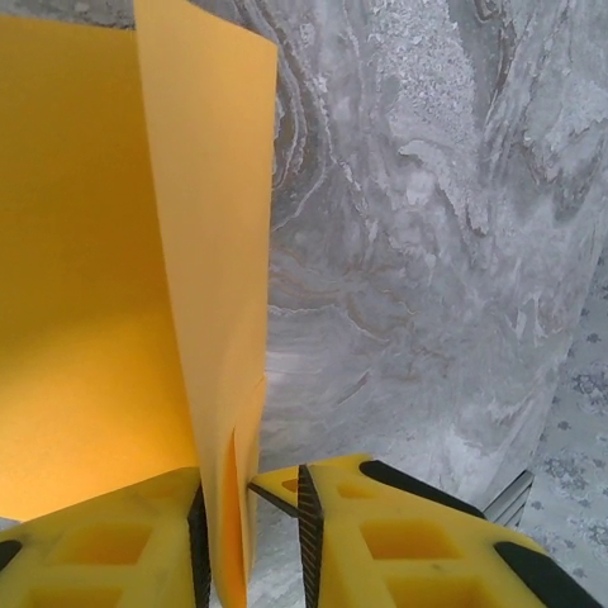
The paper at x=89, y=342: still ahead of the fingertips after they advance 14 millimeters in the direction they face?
Yep.

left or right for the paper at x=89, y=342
left

